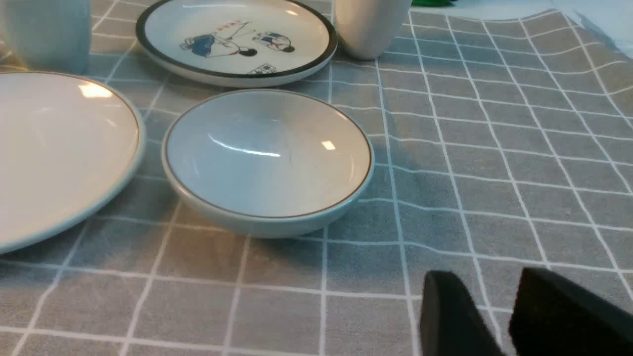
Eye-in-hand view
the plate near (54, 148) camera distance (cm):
30.7
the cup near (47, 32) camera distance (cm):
35.4
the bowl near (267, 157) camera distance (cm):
32.2
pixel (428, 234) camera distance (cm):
29.7
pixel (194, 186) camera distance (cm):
28.0
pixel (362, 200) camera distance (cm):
31.4
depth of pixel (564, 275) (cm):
28.4
